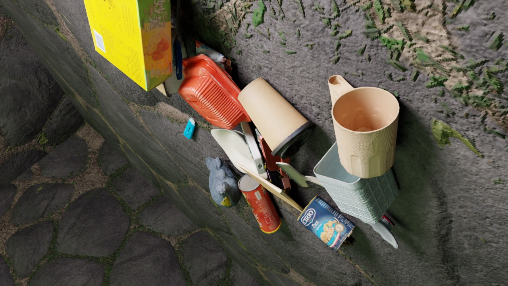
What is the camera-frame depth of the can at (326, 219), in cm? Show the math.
Edges: (305, 206), (346, 239)
Real size across the line of sight ≈ 11.8 cm
Size in the image = √((346 - 305)² + (239 - 206)²) = 53 px
Focal length ≈ 360 px
Depth = focal length · real size / size in the image = 360 · 11.8 / 53 = 80.2 cm
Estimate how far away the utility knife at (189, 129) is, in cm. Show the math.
Edges: (193, 119), (186, 137)
Real size across the line of sight ≈ 6.4 cm
Size in the image = √((193 - 186)² + (137 - 119)²) = 19 px
Depth = focal length · real size / size in the image = 360 · 6.4 / 19 = 121.3 cm
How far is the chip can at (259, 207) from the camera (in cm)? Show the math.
Edges: (244, 174), (275, 232)
Real size across the line of sight ≈ 19.6 cm
Size in the image = √((275 - 244)² + (232 - 174)²) = 66 px
Depth = focal length · real size / size in the image = 360 · 19.6 / 66 = 106.9 cm
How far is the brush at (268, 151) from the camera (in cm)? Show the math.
Edges: (255, 130), (289, 161)
Real size across the line of sight ≈ 9.8 cm
Size in the image = √((289 - 255)² + (161 - 130)²) = 46 px
Depth = focal length · real size / size in the image = 360 · 9.8 / 46 = 76.7 cm
